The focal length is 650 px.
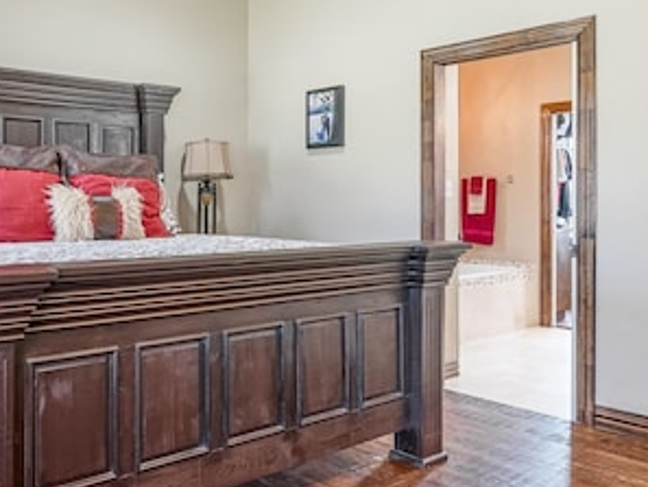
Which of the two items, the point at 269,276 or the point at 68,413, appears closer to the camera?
the point at 68,413

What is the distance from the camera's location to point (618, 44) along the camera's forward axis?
347 centimetres

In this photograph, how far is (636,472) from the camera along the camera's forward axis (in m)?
3.06

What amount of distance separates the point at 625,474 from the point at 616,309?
84cm

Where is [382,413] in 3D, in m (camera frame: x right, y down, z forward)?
(0.21, 0.67, 2.77)

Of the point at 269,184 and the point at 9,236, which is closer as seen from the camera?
the point at 9,236

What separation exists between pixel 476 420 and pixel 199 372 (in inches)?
77.4

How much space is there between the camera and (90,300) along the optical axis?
5.69 feet

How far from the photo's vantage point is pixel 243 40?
5141mm

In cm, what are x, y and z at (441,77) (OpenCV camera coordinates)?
(68, -102, 416)

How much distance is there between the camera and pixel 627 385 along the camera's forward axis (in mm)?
3551

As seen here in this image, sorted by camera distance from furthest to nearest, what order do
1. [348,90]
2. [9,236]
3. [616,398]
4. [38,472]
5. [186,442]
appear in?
1. [348,90]
2. [616,398]
3. [9,236]
4. [186,442]
5. [38,472]

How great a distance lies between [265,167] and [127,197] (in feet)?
5.87

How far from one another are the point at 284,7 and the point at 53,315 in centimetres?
384

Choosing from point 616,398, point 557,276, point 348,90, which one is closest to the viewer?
point 616,398

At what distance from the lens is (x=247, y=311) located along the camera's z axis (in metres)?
2.22

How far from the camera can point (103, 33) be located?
13.7 feet

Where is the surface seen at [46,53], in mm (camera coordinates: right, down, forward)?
(-1770, -1221, 3855)

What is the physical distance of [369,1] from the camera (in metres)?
4.40

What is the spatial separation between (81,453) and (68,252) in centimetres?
97

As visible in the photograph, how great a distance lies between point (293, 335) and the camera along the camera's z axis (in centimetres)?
238

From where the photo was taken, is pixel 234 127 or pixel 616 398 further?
pixel 234 127

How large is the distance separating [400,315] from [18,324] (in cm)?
168
